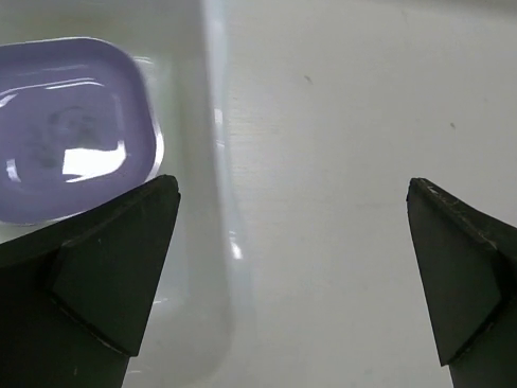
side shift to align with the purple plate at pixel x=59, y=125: 0.202 m left
